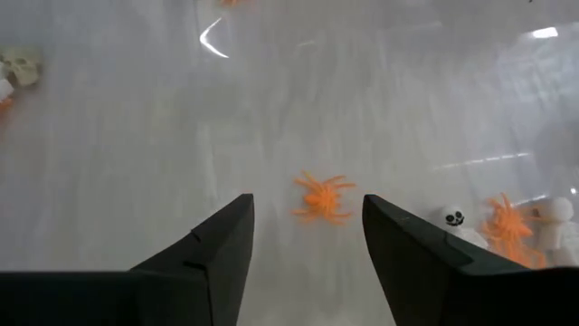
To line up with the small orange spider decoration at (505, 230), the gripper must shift right.
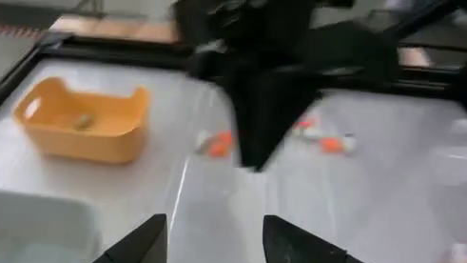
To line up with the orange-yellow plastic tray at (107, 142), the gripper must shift left.
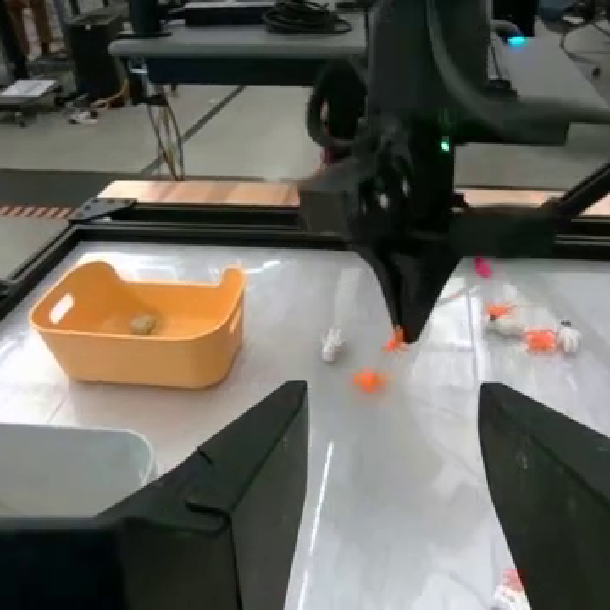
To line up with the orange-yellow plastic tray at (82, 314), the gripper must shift left.
